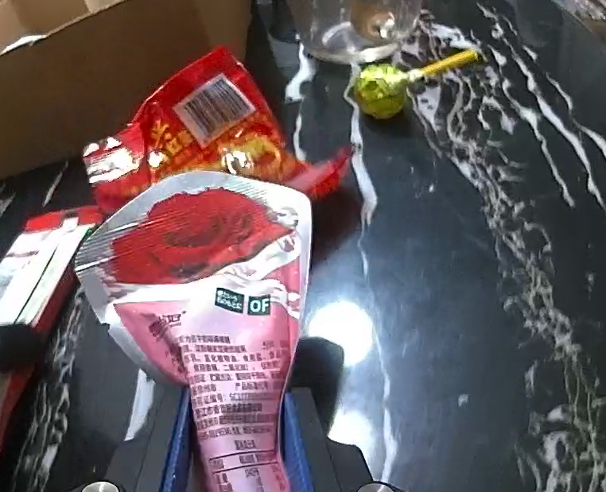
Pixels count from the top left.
1. What distance is point (x=462, y=80) from the camera at (centimeters)? Round it. Digits only.
25
2. Please report the distance between the lens and point (x=365, y=370). (Unit: centimeters) Round it. Digits only.
15
3. Order point (x=585, y=56) and point (x=314, y=217) by distance to the camera: which is closest?
point (x=314, y=217)
4. Point (x=332, y=83) and point (x=449, y=470): which is further from the camera?
point (x=332, y=83)
5. Estimate the real-world distance between point (x=462, y=80) and point (x=332, y=83). (Unit: centimeters) Round it. Digits only.
8
6. Estimate, in the real 3D scene, the distance from point (x=431, y=363) to point (x=585, y=56). (Unit: centimeters) Round it. Digits only.
24
